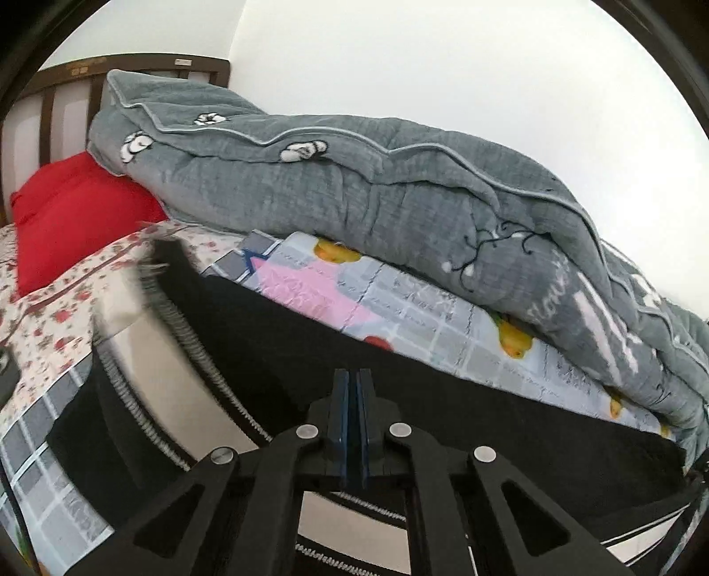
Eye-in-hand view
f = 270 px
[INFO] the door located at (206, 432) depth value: door not found
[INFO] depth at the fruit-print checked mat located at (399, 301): 29.7 centimetres
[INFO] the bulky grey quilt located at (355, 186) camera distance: 33.4 centimetres
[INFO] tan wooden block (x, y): tan wooden block not found
